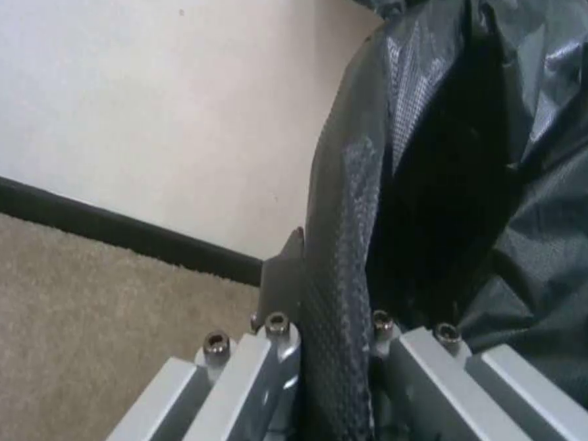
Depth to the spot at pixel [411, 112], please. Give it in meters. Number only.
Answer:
0.144
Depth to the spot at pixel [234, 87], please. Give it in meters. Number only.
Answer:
0.445
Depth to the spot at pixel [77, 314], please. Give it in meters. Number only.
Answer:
0.467
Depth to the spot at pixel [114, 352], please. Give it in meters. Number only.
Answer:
0.463
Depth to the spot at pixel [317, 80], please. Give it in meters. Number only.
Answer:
0.451
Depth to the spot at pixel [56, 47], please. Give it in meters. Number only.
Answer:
0.396
